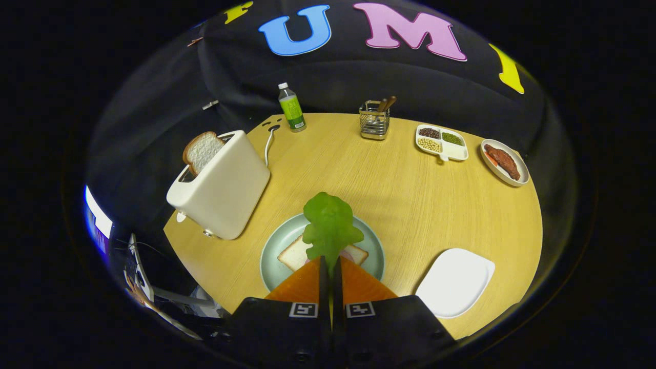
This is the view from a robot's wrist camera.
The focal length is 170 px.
> Given the surface at (321, 282) and the surface at (224, 239), return the one closer to the camera. Use a full sentence.
Between the surface at (321, 282) and the surface at (224, 239), the one closer to the camera is the surface at (321, 282).
> closer to camera: the surface at (390, 250) or the surface at (413, 95)? Use a full sentence.
Of the surface at (413, 95) and the surface at (390, 250), the one nearer the lens is the surface at (390, 250).
> Depth reading at the surface at (241, 206)? Use a full sentence.
The range from the camera to the surface at (241, 206) is 12.3 in.
> At what distance from the camera does the surface at (291, 244) appear? Use a full sentence.
From where the picture was taken, the surface at (291, 244) is about 10.1 in away.
> how far away is the surface at (291, 244) from the surface at (434, 97)
Use a full sentence.
A string stretched from the surface at (434, 97) to the surface at (291, 244) would measure 26.6 in.
> In this photo, does the surface at (434, 97) lie less than 7 in from the point the shot was taken from? Yes or no?
No.
